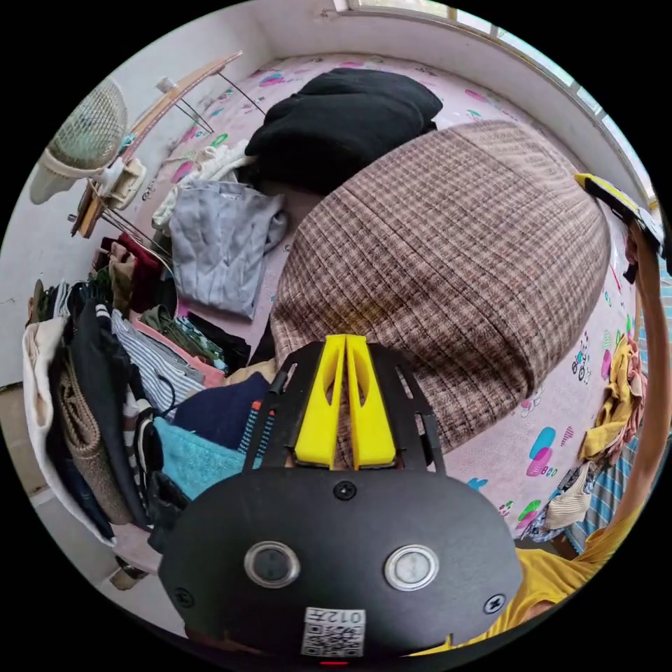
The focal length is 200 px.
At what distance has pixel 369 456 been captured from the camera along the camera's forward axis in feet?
0.20

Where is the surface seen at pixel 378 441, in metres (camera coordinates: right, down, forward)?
(0.014, 0.037, 0.067)

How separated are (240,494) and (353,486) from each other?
1.32 inches

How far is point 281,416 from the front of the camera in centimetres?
7.4

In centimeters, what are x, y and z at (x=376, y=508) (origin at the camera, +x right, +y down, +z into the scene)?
(1.0, 4.6, 4.2)

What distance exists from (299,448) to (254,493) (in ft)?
0.08

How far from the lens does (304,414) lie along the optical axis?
0.247ft

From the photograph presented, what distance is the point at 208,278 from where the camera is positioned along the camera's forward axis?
0.46 metres

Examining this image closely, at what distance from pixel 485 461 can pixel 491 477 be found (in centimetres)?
9.4

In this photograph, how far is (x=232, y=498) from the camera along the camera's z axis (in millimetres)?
41

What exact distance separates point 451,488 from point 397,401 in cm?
4.2

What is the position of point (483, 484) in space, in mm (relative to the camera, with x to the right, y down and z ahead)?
(474, 471, 440)

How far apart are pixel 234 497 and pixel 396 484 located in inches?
1.89

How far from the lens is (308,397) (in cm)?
8.2

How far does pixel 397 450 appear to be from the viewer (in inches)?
2.53

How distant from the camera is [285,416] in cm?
7.4

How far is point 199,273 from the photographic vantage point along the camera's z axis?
44.7 centimetres

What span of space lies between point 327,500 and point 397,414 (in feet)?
0.14
